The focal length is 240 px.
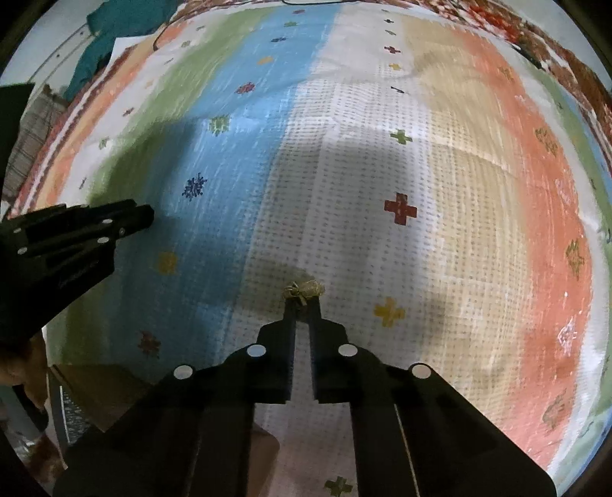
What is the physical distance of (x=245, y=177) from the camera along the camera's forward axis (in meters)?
0.15

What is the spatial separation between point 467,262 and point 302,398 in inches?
4.77

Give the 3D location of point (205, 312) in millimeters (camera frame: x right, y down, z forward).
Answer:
(-61, 38, 129)

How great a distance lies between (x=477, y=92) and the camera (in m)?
0.15

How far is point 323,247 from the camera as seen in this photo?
0.13 m

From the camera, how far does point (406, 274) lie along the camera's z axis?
118 mm

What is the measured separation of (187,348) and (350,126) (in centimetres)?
18.4

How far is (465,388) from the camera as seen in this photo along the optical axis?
95mm

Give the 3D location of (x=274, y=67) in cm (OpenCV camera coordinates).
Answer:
(-3.2, -18.9, 18.7)

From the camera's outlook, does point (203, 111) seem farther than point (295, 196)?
Yes

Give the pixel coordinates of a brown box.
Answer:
(103, 386)

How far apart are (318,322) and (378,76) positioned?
0.21 meters

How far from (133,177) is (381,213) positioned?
21.0cm

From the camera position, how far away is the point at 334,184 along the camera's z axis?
0.451ft

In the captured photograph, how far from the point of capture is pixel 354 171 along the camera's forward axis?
138 millimetres

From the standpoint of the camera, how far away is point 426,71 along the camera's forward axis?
16.5cm

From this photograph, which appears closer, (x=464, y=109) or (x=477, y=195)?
(x=477, y=195)

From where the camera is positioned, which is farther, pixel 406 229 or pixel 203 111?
pixel 203 111
